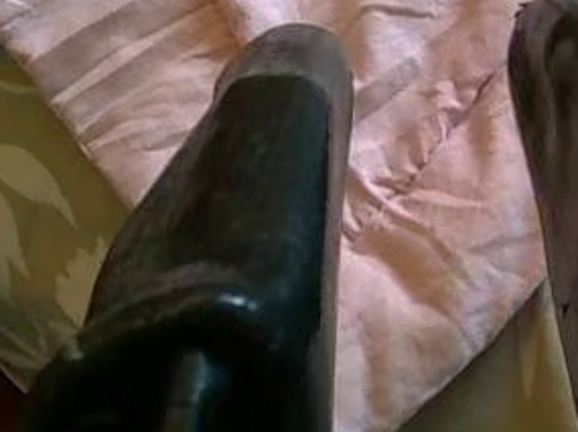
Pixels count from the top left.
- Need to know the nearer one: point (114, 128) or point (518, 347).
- Point (518, 347) is the nearer one.
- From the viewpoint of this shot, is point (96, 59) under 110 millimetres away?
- no
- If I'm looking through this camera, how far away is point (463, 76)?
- Roughly 210 millimetres.
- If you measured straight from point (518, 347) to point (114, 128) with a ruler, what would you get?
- Estimated: 129 millimetres.
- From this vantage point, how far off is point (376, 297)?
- Maybe 194 millimetres.
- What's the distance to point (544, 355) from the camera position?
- 190 millimetres from the camera.
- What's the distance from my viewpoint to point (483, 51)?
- Its depth is about 211 millimetres.
